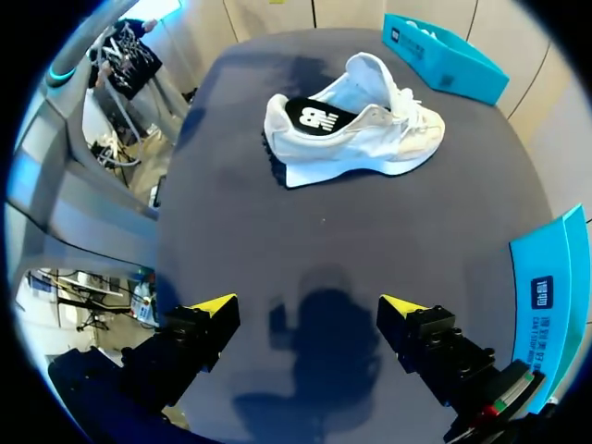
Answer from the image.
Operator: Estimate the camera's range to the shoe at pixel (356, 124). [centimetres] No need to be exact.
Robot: 18 cm
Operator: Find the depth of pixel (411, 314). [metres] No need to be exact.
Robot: 0.07 m
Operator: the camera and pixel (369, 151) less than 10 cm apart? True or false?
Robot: false
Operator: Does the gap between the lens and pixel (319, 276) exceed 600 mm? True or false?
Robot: false
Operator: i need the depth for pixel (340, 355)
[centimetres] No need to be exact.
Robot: 21 cm
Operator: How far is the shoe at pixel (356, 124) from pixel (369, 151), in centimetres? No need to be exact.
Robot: 5 cm
